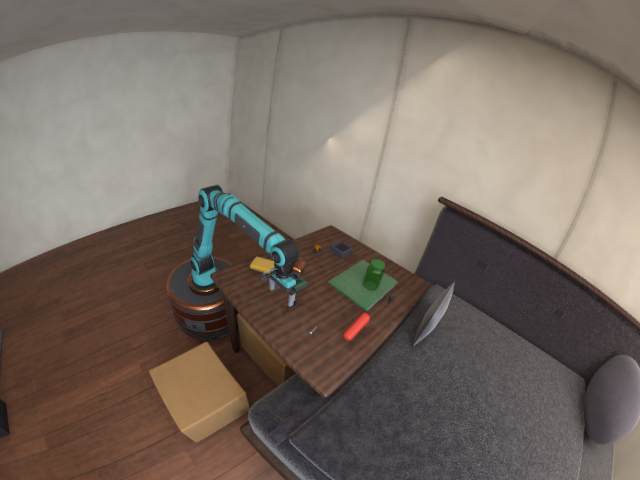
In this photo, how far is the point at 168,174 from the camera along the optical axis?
3.08m

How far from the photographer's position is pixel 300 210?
289.9 centimetres

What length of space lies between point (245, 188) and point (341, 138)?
77.73 inches

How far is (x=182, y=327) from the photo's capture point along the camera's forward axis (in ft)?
5.28

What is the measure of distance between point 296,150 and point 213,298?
1820 mm

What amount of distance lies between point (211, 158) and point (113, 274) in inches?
89.49

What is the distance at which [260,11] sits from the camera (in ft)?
5.38

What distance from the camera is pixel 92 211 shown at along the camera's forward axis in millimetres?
2372

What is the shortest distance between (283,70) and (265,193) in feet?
5.35

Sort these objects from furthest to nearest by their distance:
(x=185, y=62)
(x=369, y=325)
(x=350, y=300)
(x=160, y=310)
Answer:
(x=185, y=62) > (x=160, y=310) > (x=350, y=300) > (x=369, y=325)

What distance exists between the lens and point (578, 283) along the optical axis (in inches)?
37.79

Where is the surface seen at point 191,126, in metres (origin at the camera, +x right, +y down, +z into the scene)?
(-1.841, -1.627, 2.989)

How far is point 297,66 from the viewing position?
87.57 inches

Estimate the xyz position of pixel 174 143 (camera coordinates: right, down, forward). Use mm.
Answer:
(-2056, -1364, 2926)

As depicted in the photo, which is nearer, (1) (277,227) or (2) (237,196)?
(1) (277,227)

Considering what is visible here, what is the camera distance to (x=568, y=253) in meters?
1.10

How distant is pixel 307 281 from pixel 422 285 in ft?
2.40

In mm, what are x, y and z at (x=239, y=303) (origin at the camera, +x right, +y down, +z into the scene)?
(-394, 311, 1151)

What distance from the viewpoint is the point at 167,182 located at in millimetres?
3126

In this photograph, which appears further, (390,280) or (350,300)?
(390,280)

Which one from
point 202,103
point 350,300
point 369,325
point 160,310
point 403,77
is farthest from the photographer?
point 202,103

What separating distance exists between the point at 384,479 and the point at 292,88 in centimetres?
316.7

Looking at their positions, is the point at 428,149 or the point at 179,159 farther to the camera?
the point at 179,159
